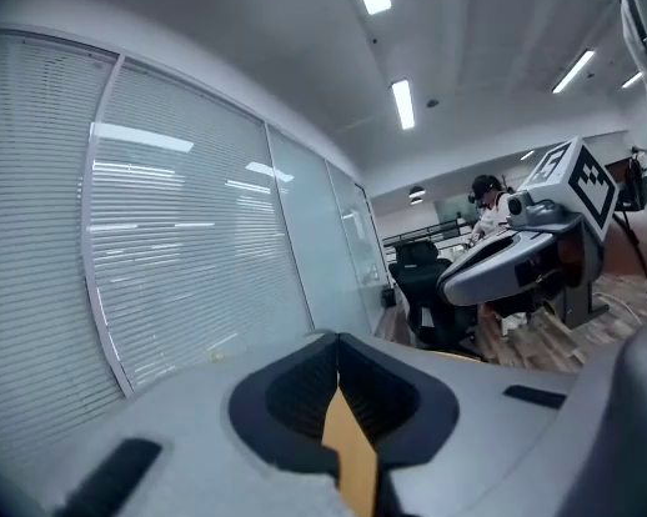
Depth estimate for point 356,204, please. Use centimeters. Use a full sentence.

The estimated depth of point 356,204 from the camera is 322.3cm.

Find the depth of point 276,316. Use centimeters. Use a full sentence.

Measured from the camera, point 276,316 is 108.3cm away.

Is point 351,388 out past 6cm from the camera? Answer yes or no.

Yes.

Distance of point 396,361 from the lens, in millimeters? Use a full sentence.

The estimated depth of point 396,361 from the camera is 72mm.

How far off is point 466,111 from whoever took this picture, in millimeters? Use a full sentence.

Point 466,111 lies at roughly 2751mm from the camera.

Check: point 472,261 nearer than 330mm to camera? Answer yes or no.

Yes.

